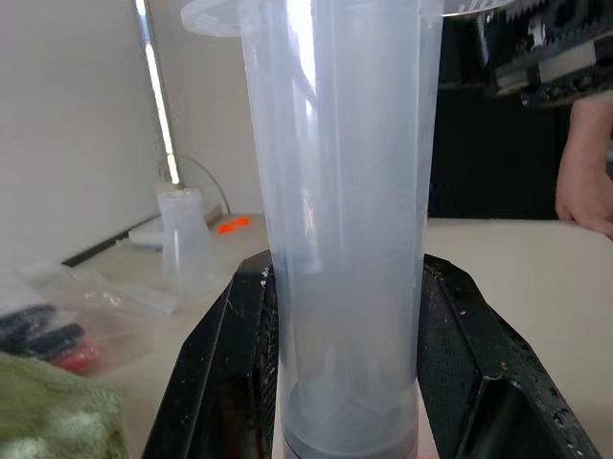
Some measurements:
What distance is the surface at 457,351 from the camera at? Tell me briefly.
The surface at 457,351 sits about 6.4 centimeters away.
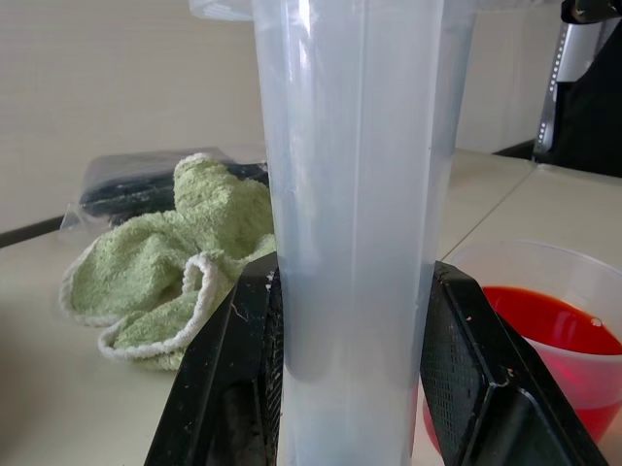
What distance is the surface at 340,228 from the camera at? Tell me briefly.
The surface at 340,228 sits about 6.8 centimeters away.
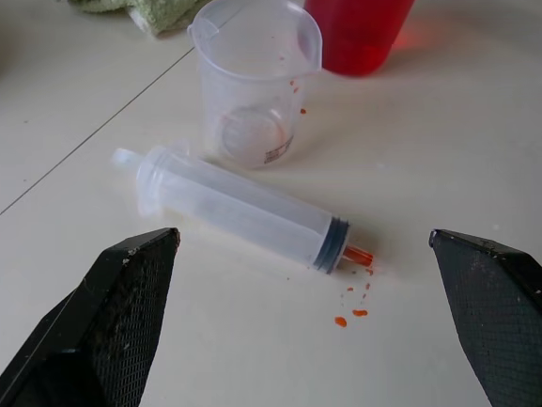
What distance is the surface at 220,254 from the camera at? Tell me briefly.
The surface at 220,254 sits about 23.4 centimeters away.
